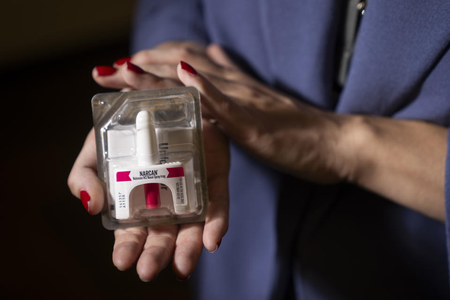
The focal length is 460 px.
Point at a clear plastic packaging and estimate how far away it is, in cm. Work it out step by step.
Location: (150, 156)
Edges: (144, 91), (157, 223)
Span in the image = √((157 - 144)² + (223 - 91)²) = 133 px
Actual span ≈ 8.6 cm
Depth = focal length × actual span / span in the image = 460 × 8.6 / 133 = 29.7 cm
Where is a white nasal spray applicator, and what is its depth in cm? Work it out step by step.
Location: (148, 153)
Edges: (143, 110), (153, 208)
Span in the image = √((153 - 143)² + (208 - 110)²) = 99 px
Actual span ≈ 6.0 cm
Depth = focal length × actual span / span in the image = 460 × 6.0 / 99 = 27.9 cm
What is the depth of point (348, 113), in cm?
37.2
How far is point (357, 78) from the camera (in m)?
0.345
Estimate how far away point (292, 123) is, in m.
0.340
